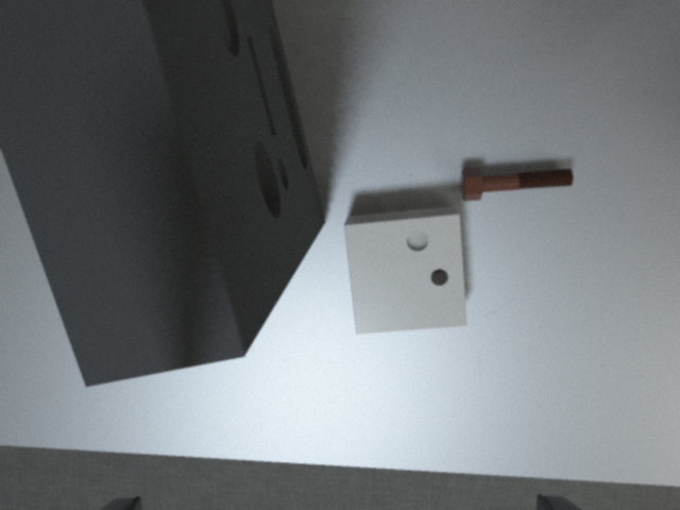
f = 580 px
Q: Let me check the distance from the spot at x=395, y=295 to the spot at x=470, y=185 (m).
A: 0.071 metres
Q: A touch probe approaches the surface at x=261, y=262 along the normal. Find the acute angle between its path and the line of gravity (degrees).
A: 90 degrees
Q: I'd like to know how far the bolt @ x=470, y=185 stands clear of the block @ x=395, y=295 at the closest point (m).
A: 0.006 metres
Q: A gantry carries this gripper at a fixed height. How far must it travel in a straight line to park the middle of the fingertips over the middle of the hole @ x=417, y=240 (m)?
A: 0.032 metres
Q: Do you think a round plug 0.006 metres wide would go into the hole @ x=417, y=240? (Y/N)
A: Y
